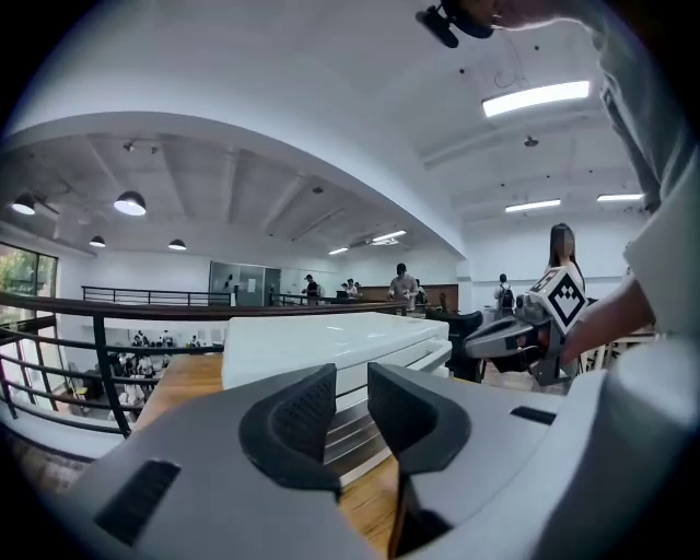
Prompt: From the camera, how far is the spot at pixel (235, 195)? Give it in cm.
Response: The depth is 347.1 cm.

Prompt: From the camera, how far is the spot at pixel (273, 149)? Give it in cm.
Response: The depth is 102.0 cm.

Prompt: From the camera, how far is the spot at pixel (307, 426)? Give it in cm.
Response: The depth is 7.3 cm.

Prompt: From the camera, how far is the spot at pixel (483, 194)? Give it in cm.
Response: The depth is 296.3 cm.

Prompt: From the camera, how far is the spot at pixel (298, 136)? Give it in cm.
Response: The depth is 104.0 cm.

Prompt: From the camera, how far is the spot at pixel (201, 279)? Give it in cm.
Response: The depth is 423.4 cm.

